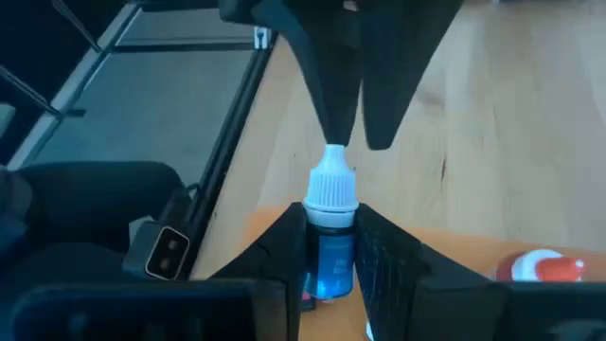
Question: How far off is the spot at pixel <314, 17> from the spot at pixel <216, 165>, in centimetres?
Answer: Estimated: 24.9 cm.

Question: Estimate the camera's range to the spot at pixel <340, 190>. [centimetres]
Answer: Close to 9.8 cm.

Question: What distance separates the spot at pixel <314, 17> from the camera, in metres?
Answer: About 0.149 m from the camera.

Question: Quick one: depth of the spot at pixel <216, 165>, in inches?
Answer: It's 14.3 in away.

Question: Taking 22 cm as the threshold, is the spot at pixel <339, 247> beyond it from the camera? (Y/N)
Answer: N.

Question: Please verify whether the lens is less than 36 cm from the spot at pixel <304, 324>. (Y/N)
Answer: Y.

